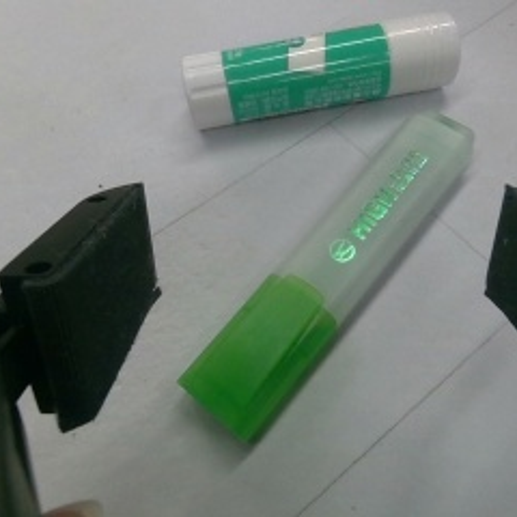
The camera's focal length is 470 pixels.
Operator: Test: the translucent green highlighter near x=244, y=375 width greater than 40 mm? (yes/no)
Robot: no
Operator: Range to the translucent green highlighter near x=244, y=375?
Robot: The translucent green highlighter near x=244, y=375 sits about 118 mm away.
